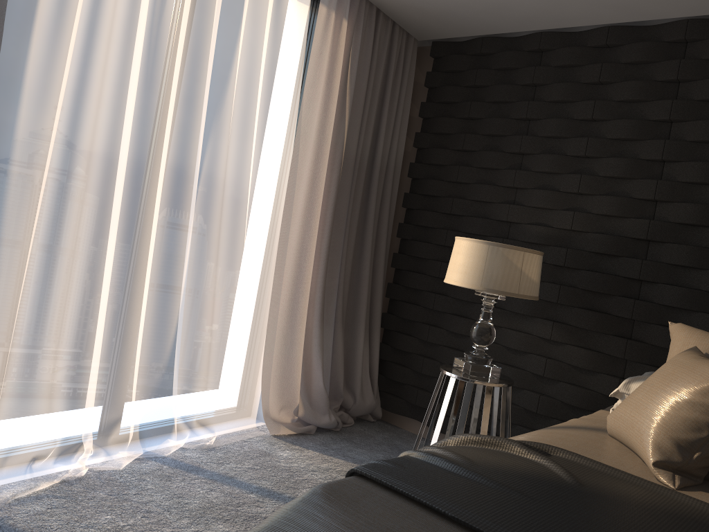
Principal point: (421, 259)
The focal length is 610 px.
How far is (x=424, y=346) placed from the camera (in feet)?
12.4

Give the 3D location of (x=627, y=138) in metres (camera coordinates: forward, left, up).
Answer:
(3.10, -1.05, 0.62)

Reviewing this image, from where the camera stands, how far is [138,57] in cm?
234

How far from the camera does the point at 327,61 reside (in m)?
3.34

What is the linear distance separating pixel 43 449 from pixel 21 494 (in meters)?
0.19

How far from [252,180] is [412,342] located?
143 centimetres

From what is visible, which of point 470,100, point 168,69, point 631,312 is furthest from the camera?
point 470,100

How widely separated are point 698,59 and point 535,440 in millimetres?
2049

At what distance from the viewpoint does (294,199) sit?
3.25 meters

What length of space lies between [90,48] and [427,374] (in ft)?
8.00

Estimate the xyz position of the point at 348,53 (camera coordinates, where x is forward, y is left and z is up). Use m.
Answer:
(3.41, 0.41, 1.15)

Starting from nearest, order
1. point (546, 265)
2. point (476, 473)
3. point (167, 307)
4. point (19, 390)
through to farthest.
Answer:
point (476, 473) → point (19, 390) → point (167, 307) → point (546, 265)

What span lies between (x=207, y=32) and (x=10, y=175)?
1.00 meters

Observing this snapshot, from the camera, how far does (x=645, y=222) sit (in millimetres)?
3001

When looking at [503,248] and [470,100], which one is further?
[470,100]

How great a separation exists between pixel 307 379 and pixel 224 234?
102 centimetres

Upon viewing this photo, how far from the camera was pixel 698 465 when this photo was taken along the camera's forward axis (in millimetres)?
1742

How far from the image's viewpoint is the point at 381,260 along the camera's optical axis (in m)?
3.92

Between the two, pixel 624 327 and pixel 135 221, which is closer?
pixel 135 221

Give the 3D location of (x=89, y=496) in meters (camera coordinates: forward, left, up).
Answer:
(2.30, 1.25, -0.89)

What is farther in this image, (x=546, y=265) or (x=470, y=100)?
(x=470, y=100)

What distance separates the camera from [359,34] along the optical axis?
136 inches

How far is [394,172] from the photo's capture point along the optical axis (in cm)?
399
